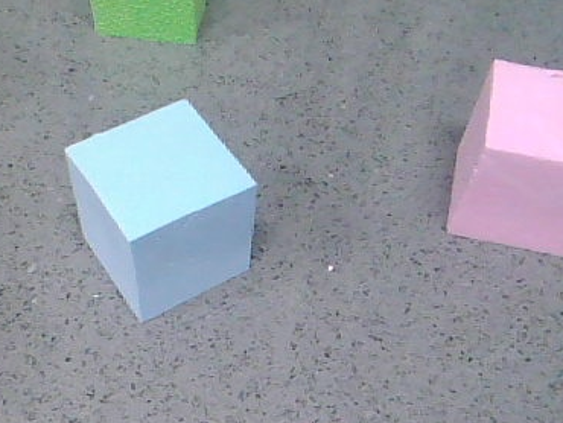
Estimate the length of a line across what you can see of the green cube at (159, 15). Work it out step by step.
True span ~ 6.3 cm
Opposite edges: (95, 15), (201, 15)
Span in the image = 201 - 95 = 106 px
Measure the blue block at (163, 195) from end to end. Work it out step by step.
True span ~ 8.2 cm
Opposite edges: (127, 123), (209, 288)
Span in the image = sqrt((209 - 127)**2 + (288 - 123)**2) = 184 px
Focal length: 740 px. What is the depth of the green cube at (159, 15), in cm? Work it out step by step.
Distance from the camera = focal length * true span / span in the image = 740 * 6.3 / 106 = 44.0 cm
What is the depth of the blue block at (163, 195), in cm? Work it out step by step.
Distance from the camera = focal length * true span / span in the image = 740 * 8.2 / 184 = 33.0 cm
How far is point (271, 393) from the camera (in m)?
0.32
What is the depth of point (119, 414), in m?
0.32
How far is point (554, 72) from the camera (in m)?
0.35
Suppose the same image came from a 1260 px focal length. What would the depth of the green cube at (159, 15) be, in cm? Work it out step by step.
Distance from the camera = focal length * true span / span in the image = 1260 * 6.3 / 106 = 74.9 cm
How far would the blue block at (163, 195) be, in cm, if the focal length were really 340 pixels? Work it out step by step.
Distance from the camera = focal length * true span / span in the image = 340 * 8.2 / 184 = 15.2 cm
